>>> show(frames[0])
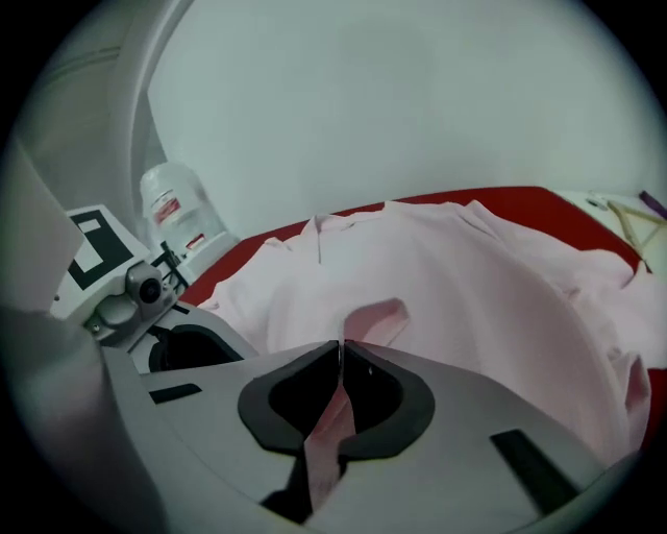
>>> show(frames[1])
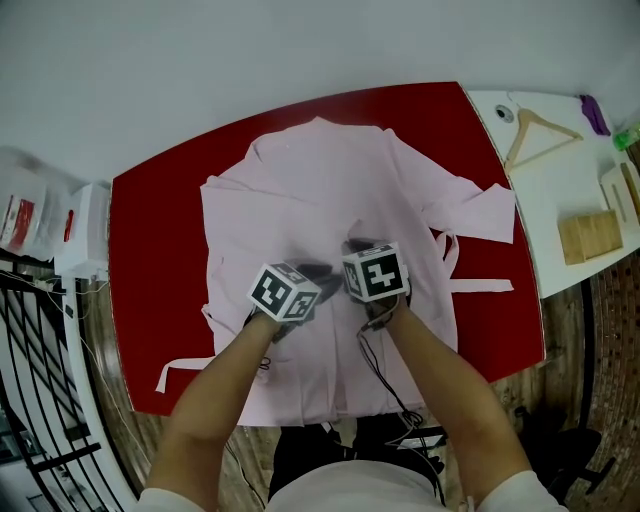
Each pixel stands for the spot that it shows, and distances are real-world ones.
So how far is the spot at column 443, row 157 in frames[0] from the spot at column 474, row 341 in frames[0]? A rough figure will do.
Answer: ~41 centimetres
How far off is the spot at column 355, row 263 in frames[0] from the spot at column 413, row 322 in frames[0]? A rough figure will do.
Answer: ~12 centimetres
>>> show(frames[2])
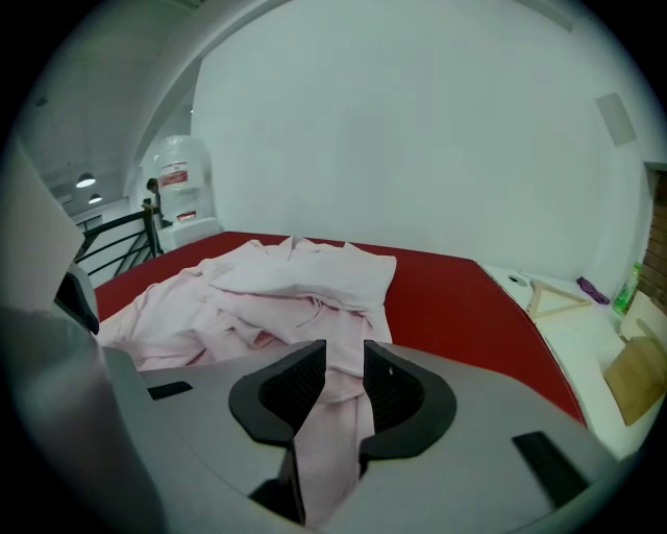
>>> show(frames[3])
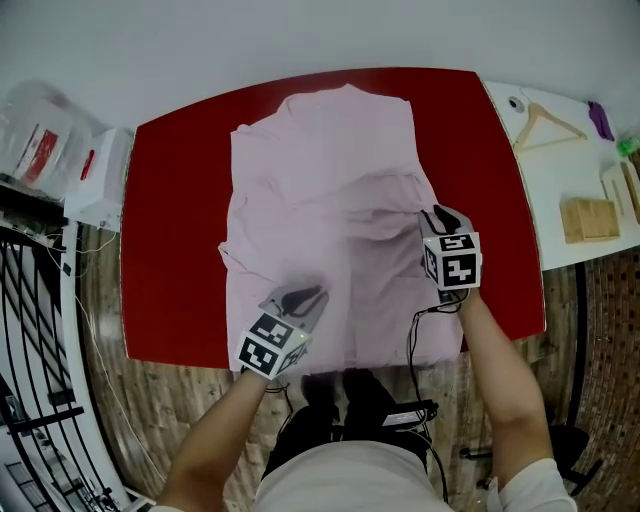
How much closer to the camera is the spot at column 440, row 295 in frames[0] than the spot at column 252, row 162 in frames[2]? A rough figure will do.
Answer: 46 centimetres
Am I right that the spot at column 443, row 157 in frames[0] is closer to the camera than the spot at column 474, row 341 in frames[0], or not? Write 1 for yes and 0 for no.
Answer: 0
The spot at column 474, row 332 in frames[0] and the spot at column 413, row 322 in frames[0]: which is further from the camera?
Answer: the spot at column 413, row 322 in frames[0]
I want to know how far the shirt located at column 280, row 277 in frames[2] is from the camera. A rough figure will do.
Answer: ~31 centimetres
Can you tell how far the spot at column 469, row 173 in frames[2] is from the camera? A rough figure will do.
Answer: ~36 centimetres
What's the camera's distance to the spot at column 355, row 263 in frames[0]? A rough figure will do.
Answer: ~22 centimetres
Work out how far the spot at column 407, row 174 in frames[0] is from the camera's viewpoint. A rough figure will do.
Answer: ~36 centimetres
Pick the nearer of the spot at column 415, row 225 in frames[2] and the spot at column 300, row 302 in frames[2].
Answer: the spot at column 300, row 302 in frames[2]
